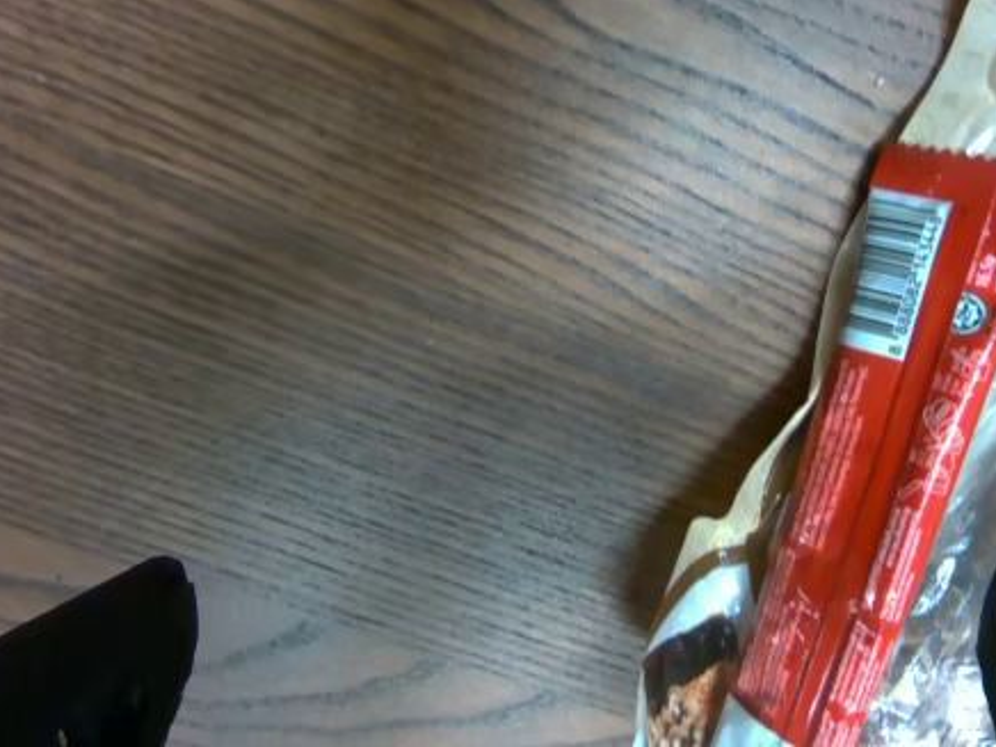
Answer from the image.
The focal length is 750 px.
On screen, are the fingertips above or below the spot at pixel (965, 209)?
In the shot, the fingertips are below the spot at pixel (965, 209).

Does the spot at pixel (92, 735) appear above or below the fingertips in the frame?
In the frame, the spot at pixel (92, 735) is below the fingertips.

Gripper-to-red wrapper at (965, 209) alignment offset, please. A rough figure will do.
3 inches right; 1 inch up.

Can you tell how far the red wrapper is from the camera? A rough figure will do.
6 inches.

